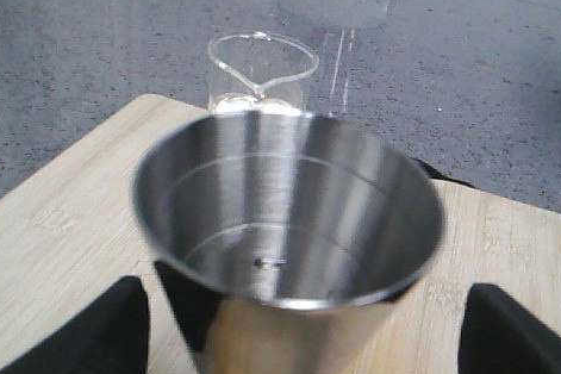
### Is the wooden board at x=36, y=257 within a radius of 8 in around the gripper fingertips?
yes

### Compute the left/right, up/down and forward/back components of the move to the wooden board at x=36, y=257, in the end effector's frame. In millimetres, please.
102 mm to the left, then 43 mm down, then 99 mm forward

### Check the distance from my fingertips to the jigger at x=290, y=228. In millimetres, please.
18 mm

